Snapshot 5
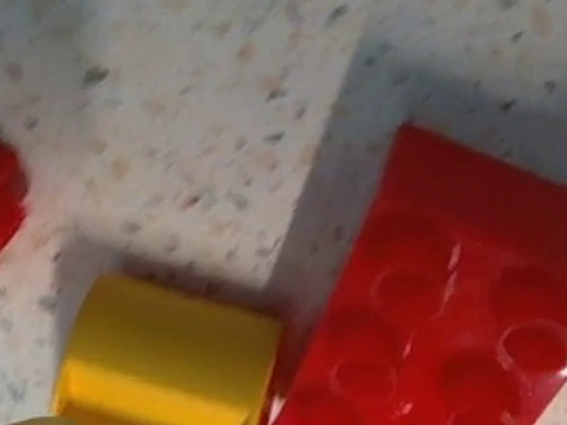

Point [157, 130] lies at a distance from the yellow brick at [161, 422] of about 4 centimeters.
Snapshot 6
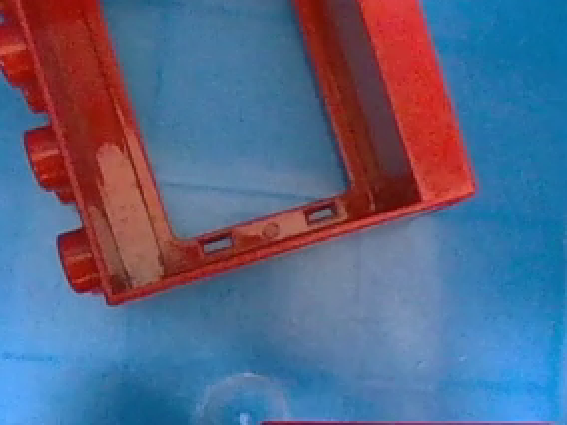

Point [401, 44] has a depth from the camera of 12 centimeters.
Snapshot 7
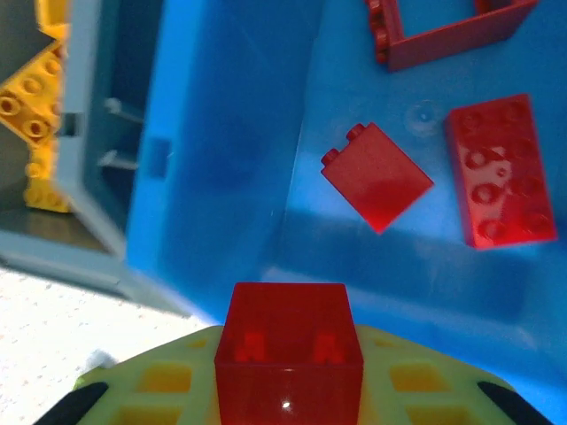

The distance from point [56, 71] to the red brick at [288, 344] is 21 centimeters.
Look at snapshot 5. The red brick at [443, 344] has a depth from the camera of 10 centimeters.
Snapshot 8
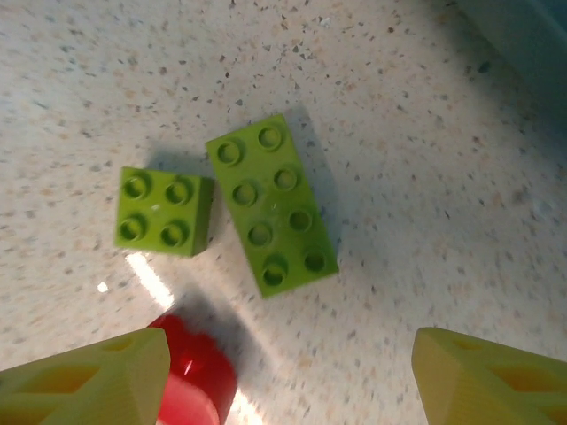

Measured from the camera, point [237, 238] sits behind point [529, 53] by 4 centimeters.
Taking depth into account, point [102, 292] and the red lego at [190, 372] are 6 centimeters apart.
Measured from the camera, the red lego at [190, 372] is 13 centimeters away.
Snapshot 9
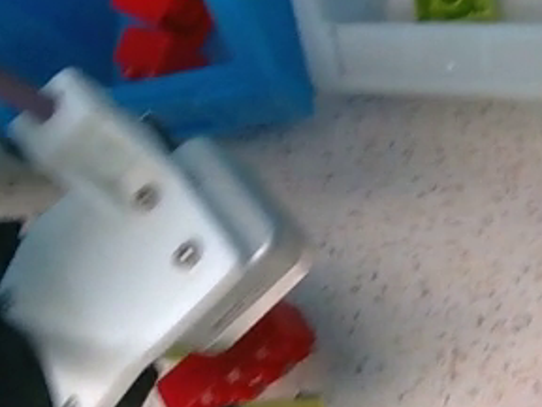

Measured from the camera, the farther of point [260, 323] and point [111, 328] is point [260, 323].
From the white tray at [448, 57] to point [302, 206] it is 10 centimeters.
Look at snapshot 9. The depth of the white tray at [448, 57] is 28 centimeters.
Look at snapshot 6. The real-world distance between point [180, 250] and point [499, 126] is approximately 7 centimeters.
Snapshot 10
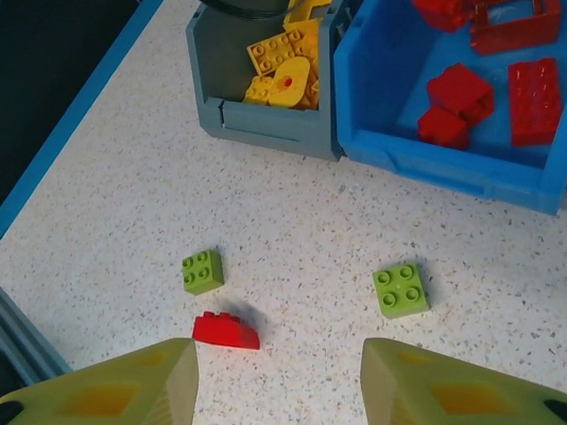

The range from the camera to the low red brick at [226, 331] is 33 centimeters.
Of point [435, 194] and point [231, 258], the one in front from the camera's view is point [435, 194].
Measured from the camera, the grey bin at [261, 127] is 37 centimeters away.
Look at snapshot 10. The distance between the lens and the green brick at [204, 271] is 37 centimeters.
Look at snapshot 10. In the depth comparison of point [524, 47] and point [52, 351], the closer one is point [524, 47].
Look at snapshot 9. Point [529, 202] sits 29 centimeters from the camera.
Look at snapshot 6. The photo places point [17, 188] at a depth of 14 centimeters.
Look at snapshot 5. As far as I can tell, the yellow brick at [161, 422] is 13 centimeters from the camera.
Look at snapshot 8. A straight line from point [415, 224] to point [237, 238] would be 8 centimeters long.
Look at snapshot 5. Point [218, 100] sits 12 centimeters from the camera.
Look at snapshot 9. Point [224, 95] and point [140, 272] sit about 14 centimeters from each other.
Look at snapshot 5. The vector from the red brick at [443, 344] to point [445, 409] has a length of 1 centimeter.
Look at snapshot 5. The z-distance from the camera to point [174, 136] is 12 centimeters.
